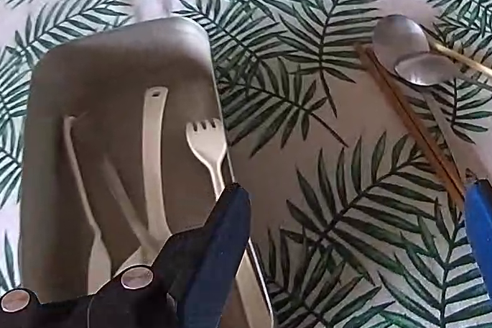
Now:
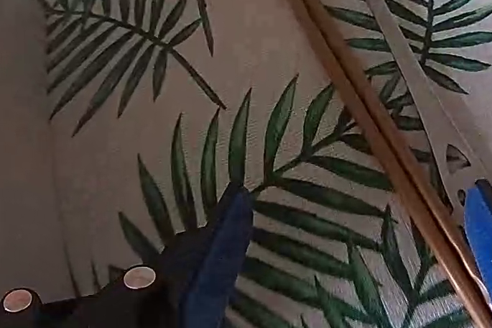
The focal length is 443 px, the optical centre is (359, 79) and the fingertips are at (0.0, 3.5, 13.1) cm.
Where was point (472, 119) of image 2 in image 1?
[478, 157]
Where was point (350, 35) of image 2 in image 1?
[415, 111]
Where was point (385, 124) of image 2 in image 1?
[435, 156]
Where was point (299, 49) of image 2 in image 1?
[388, 115]
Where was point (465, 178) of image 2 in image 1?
[472, 184]
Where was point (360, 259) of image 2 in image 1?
[424, 223]
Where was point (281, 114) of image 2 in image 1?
[379, 150]
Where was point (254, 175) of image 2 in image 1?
[366, 181]
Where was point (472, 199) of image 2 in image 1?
[471, 197]
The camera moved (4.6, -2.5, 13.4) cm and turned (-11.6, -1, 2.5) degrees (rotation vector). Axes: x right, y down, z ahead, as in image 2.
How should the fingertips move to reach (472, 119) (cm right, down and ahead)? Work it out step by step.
Match in image 1: (478, 157)
Lens distortion: small
With the camera's turn undone = (478, 157) rotated by (11.6, 1, -2.5) degrees = (486, 61)
Shift in y = 61 - 119 = -58 px
Pixels from centre = 61 - 79 = -18 px
Depth = (focal length * move down - pixels from centre * move ahead) / shift = (443 * (-2.5) - (-18) * 13.4) / (-58) = (-1107.5 - (-241.2)) / (-58) = -866.3 / (-58) = 14.9 cm
Right of the camera = (x - centre x) * depth / focal length = (472 - 359) * 14.9 / 443 = 3.8 cm
Down from the camera = (y - centre y) * depth / focal length = (119 - 79) * 14.9 / 443 = 1.3 cm
From the fingertips = (right, down, depth) - fingertips = (3.8, 1.3, 14.9) - (0.0, 3.5, 13.1) = (3.8, -2.2, 1.8) cm
Between the fingers? no
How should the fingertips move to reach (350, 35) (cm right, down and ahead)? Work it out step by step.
Match in image 1: (415, 111)
Lens distortion: small
With the camera's turn undone = (415, 111) rotated by (11.6, 1, -2.5) degrees = (423, 18)
Shift in x = 423 - 350 = 73 px
Pixels from centre = 423 - 359 = 64 px
Depth = (focal length * move right - pixels from centre * move ahead) / shift = (443 * 4.6 - 64 * 13.4) / 73 = (2037.8 - 857.6) / 73 = 1180.2 / 73 = 16.2 cm
Right of the camera = (x - centre x) * depth / focal length = (350 - 359) * 16.2 / 443 = -0.3 cm
Down from the camera = (y - centre y) * depth / focal length = (35 - 79) * 16.2 / 443 = -1.6 cm
From the fingertips = (right, down, depth) - fingertips = (-0.3, -1.6, 16.2) - (0.0, 3.5, 13.1) = (-0.3, -5.1, 3.1) cm
Between the fingers? no
